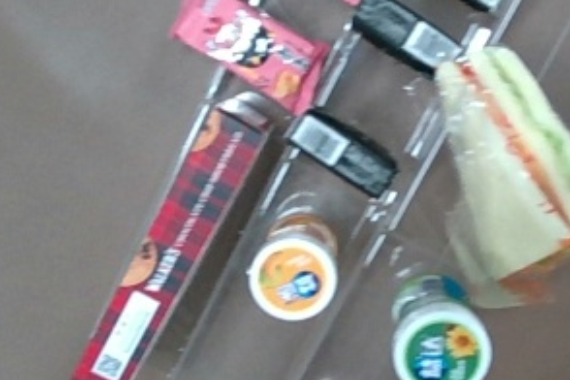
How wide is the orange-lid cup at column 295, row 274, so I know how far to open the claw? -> For the orange-lid cup at column 295, row 274, the width is 5.6 centimeters.
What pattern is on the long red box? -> It has a red and black tartan check pattern.
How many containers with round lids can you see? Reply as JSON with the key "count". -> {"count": 2}
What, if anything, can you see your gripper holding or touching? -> Nothing that can be seen
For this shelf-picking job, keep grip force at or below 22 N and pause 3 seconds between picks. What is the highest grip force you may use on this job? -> 22 N
